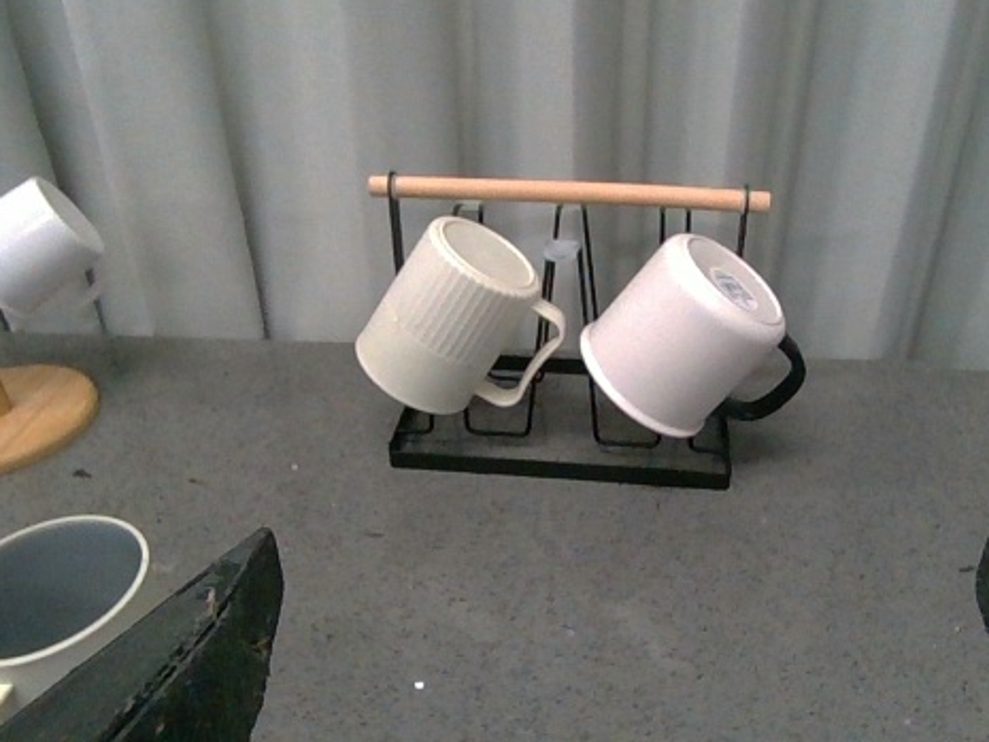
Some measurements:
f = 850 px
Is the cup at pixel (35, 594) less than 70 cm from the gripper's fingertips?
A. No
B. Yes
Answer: B. Yes
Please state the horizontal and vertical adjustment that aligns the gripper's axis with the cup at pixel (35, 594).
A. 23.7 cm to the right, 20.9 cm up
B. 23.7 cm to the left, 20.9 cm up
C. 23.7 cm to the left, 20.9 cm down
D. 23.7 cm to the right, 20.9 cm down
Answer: C. 23.7 cm to the left, 20.9 cm down
